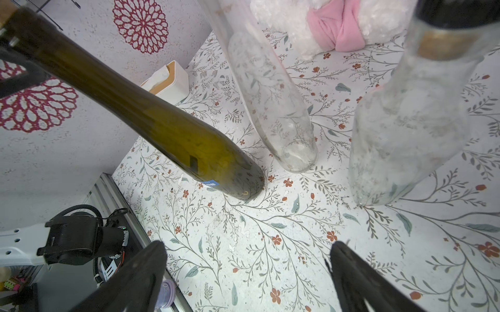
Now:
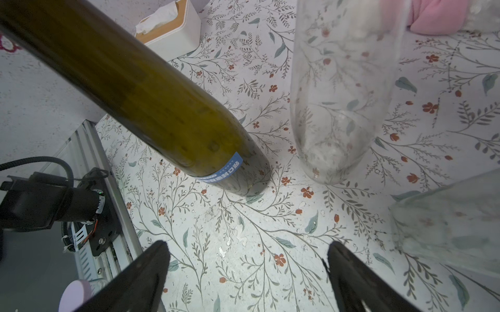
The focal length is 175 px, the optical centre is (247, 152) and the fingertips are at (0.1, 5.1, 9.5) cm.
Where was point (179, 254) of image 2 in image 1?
[197, 260]
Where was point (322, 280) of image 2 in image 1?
[310, 245]
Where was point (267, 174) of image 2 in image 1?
[257, 177]
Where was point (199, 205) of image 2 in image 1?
[208, 216]
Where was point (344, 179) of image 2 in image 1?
[312, 165]
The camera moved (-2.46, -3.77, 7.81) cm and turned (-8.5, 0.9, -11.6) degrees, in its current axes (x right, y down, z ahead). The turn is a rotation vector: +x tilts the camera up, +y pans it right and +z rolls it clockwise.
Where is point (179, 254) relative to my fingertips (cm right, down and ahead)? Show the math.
Same point in image 1: (197, 260)
Lens distortion: small
Without the rotation = (197, 260) rotated by (8.5, -0.9, 11.6) degrees = (181, 216)
Shift in y = 216 - 254 = -38 px
Pixels from centre = 216 - 152 = 64 px
Depth = (focal length * move down - pixels from centre * move ahead) / shift = (175 * (-3.77) - 64 * 7.81) / (-38) = (-659.75 - 499.84) / (-38) = -1159.59 / (-38) = 30.5 cm
Right of the camera ~ -12.0 cm
Down from the camera ~ 16.5 cm
From the fingertips = (right, down, depth) - fingertips = (-12.0, 16.5, 30.5) - (0.1, 5.1, 9.5) = (-12.1, 11.4, 21.0) cm
Would the fingertips close on that exact spot? no
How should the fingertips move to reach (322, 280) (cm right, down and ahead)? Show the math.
Same point in image 1: (310, 245)
Lens distortion: small
Without the rotation = (310, 245) rotated by (8.5, -0.9, 11.6) degrees = (287, 223)
Shift in y = 223 - 280 = -57 px
Pixels from centre = 223 - 152 = 71 px
Depth = (focal length * move down - pixels from centre * move ahead) / shift = (175 * (-3.77) - 71 * 7.81) / (-57) = (-659.75 - 554.51) / (-57) = -1214.26 / (-57) = 21.3 cm
Right of the camera ~ 9.1 cm
Down from the camera ~ 14.5 cm
From the fingertips = (right, down, depth) - fingertips = (9.1, 14.5, 21.3) - (0.1, 5.1, 9.5) = (9.0, 9.4, 11.8) cm
Would the fingertips close on that exact spot? no
